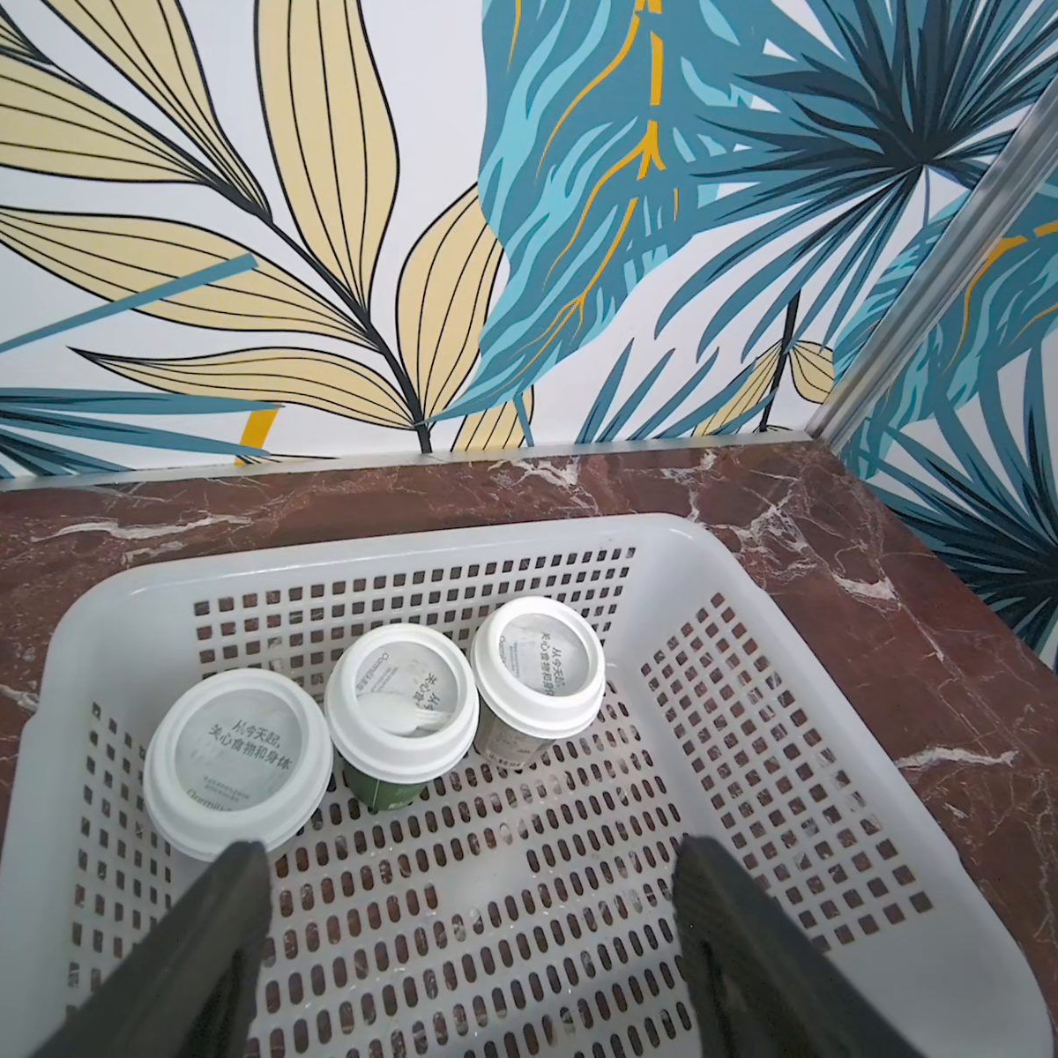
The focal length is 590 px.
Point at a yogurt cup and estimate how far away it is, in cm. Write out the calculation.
Pixel: (538, 659)
Endpoints: (477, 685), (604, 679)
Size in the image = √((604 - 477)² + (685 - 679)²) = 127 px
Physical size ≈ 6.4 cm
Depth = focal length × physical size / size in the image = 590 × 6.4 / 127 = 29.7 cm
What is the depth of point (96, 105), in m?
0.311
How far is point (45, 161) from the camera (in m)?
0.319
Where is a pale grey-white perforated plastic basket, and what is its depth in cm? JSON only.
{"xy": [473, 927], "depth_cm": 28.8}
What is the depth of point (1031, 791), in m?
0.432
